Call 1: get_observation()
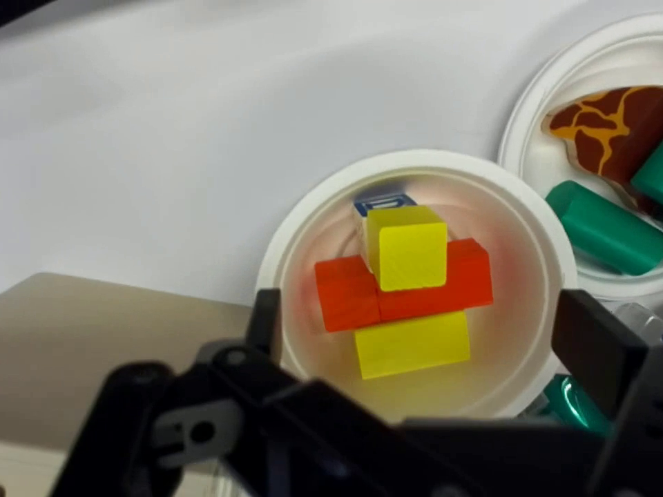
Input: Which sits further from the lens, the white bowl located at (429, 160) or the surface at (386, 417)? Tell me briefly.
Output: The farther one is the surface at (386, 417).
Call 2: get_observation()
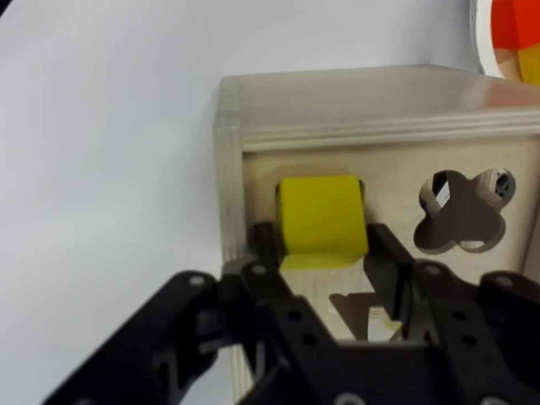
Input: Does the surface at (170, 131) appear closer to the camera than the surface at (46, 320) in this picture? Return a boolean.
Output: true
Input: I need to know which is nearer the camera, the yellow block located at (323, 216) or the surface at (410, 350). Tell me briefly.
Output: The nearer one is the surface at (410, 350).
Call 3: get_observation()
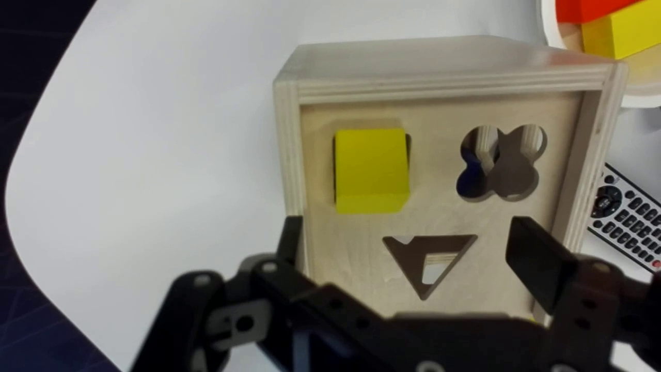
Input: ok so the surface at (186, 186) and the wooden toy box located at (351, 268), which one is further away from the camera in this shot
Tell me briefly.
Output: The surface at (186, 186) sits farther back.
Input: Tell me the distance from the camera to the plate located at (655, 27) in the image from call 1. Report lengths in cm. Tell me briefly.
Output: Maybe 25.3 cm.
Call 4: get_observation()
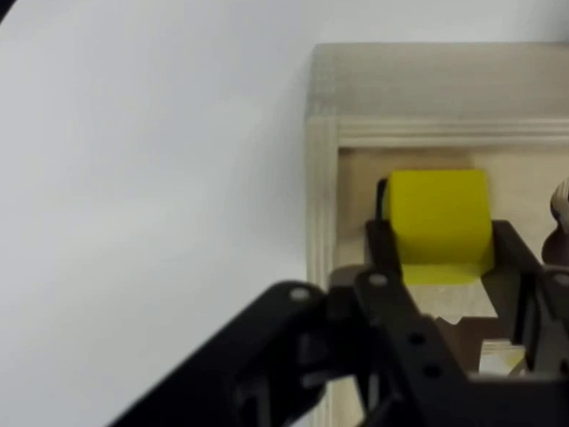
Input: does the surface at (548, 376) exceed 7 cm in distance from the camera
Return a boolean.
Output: true
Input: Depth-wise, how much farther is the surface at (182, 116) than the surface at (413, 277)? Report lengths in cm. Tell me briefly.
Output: It's 14.1 cm deeper.
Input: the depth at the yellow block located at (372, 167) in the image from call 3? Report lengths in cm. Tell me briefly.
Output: Close to 15.9 cm.
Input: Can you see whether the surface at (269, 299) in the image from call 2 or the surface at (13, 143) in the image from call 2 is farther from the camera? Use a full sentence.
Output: I think the surface at (13, 143) in the image from call 2.
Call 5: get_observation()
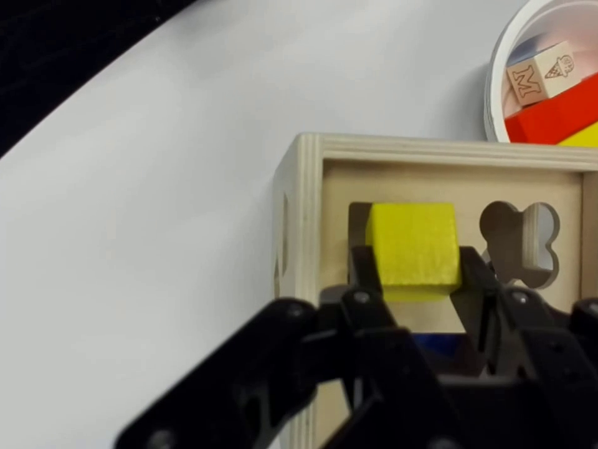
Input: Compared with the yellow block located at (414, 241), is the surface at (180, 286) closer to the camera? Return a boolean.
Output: false
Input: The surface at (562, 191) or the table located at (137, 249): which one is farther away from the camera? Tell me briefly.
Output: The table located at (137, 249) is the more distant one.
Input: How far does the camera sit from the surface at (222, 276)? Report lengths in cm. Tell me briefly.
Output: Around 30.6 cm.
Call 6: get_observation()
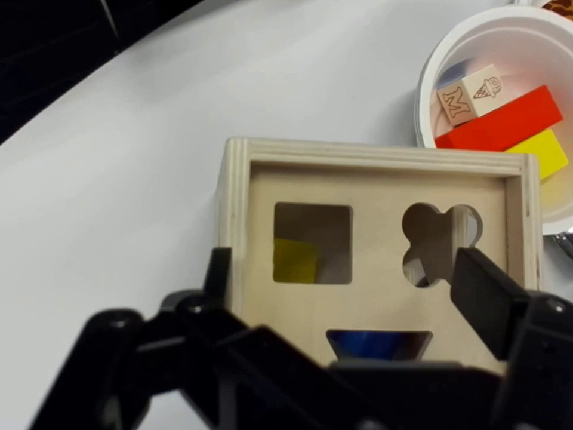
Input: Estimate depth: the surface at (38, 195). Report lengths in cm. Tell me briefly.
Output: 28.9 cm or so.
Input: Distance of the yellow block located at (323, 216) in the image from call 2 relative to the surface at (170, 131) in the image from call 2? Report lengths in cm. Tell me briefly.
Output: Approximately 16.3 cm.
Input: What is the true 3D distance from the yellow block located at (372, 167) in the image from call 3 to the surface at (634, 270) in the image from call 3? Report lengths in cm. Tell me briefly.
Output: Just about 33.6 cm.
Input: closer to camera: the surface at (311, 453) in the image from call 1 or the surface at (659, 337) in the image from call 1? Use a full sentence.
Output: It looks like the surface at (311, 453) in the image from call 1 is nearer.
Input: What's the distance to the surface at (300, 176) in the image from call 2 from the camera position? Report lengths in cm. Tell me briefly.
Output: Close to 15.6 cm.
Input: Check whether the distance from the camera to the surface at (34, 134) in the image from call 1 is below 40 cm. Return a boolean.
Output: true
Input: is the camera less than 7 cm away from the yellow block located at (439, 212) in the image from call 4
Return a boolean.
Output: false
